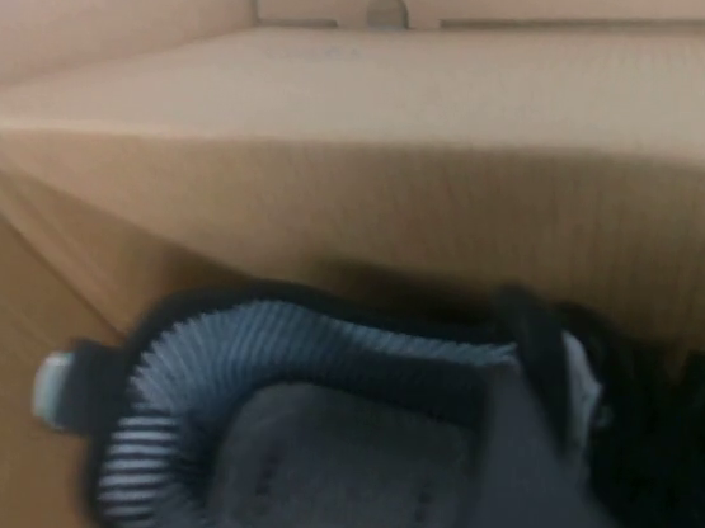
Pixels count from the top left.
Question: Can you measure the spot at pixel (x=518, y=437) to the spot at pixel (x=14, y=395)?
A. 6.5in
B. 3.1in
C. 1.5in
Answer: A

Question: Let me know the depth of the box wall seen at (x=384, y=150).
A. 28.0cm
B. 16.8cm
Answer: B

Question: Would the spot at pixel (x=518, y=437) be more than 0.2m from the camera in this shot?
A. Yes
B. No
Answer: B

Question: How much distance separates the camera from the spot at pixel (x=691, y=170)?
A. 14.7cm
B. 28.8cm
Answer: A

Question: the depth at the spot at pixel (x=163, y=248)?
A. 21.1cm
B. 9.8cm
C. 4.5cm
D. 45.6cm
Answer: A

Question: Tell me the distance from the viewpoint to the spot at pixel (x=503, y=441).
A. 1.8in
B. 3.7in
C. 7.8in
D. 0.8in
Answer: B

